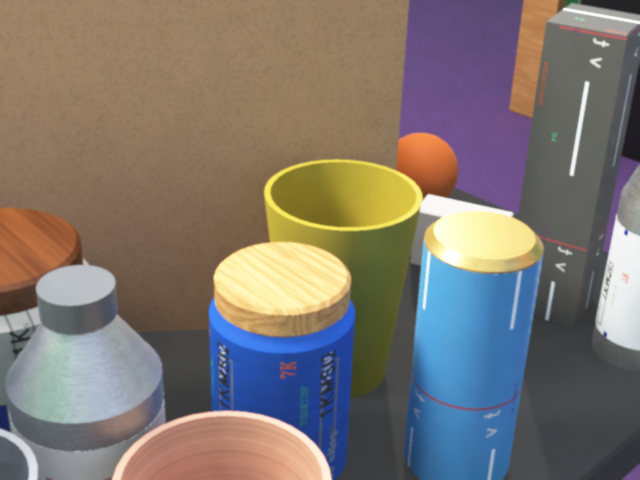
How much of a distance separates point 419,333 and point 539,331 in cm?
18.0

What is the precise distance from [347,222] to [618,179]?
2.584 metres

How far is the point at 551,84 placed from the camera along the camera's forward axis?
0.566 m

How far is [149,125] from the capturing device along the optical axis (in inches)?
21.41

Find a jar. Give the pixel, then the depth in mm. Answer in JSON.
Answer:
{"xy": [285, 341], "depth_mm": 439}

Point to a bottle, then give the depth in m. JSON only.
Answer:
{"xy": [83, 379], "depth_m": 0.384}

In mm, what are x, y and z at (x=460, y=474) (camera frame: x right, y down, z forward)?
(67, 113, 483)

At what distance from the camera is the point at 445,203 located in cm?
67.8

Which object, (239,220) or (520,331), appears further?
(239,220)

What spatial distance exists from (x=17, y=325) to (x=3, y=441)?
0.067 metres

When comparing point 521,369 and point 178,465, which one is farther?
point 521,369

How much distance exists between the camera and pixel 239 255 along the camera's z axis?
18.51 inches

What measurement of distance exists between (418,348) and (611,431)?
0.141m

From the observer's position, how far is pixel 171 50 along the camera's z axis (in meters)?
0.525

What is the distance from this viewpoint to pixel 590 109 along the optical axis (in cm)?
56.1

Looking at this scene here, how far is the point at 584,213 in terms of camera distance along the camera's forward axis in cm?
58.9

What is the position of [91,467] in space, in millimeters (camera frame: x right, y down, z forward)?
(-90, 89, 394)

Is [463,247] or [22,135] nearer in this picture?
[463,247]

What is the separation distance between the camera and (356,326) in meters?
0.528
